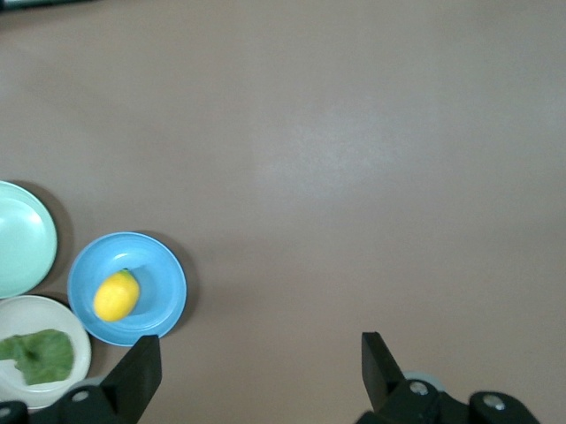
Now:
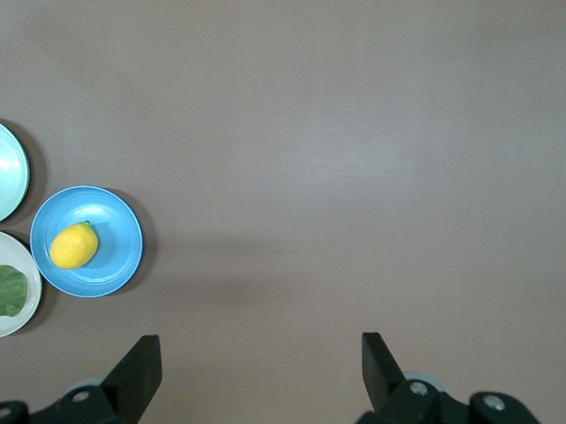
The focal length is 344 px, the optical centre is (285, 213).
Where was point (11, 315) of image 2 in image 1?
[63, 379]
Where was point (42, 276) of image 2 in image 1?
[88, 332]
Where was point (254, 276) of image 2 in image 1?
[302, 291]
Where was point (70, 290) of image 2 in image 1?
[120, 341]
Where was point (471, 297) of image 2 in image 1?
[518, 269]
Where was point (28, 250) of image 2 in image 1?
[69, 309]
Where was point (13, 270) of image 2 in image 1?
[55, 332]
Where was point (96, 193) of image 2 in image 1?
[128, 238]
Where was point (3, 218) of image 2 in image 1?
[38, 282]
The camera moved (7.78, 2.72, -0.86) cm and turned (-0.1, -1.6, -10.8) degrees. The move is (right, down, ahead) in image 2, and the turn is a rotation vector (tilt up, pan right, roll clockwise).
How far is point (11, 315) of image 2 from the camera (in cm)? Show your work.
Same point in image 1: (63, 379)
Lens distortion: small
Without the rotation = (63, 379) rotated by (0.1, 1.6, 10.8) degrees = (50, 332)
Parallax in x = 50 - 11 = 39 px
Pixels from centre = 50 - 285 = -235 px
Depth = (focal length * move right - pixels from centre * move ahead) / parallax = (344 * 7.78 - (-235) * (-0.86)) / 39 = (2676.32 - 202.1) / 39 = 2474.22 / 39 = 63.4 cm
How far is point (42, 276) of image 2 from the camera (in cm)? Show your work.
Same point in image 1: (88, 332)
Lens distortion: small
Without the rotation = (88, 332) rotated by (0.1, 1.6, 10.8) degrees = (82, 292)
Parallax in x = 82 - 42 = 40 px
Pixels from centre = 82 - 285 = -203 px
Depth = (focal length * move right - pixels from centre * move ahead) / parallax = (344 * 7.78 - (-203) * (-0.86)) / 40 = (2676.32 - 174.58) / 40 = 2501.74 / 40 = 62.5 cm
